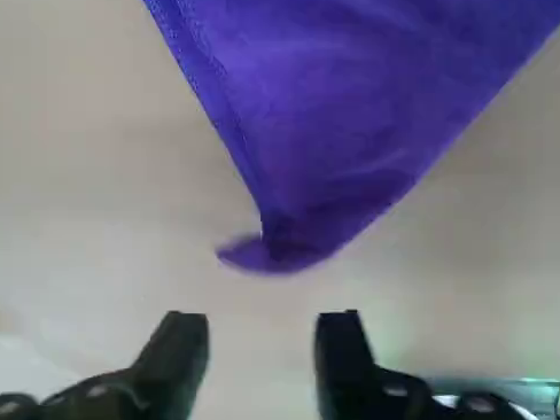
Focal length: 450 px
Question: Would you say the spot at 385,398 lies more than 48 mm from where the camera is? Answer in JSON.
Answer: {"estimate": true}

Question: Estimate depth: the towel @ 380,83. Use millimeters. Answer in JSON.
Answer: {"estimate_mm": 213}

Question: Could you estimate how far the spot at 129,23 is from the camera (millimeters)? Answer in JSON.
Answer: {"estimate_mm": 212}

